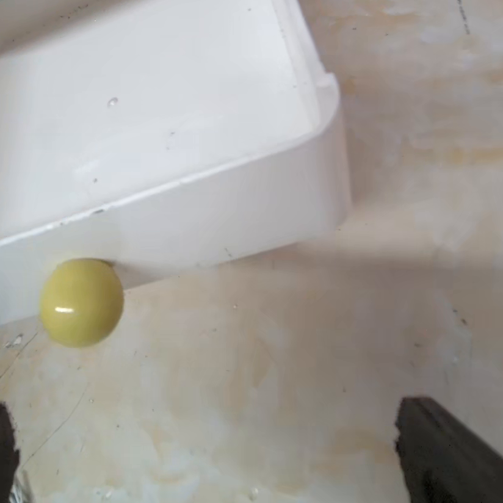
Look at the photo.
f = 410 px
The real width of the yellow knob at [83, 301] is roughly 0.028 metres.
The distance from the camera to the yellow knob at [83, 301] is 0.137 metres.
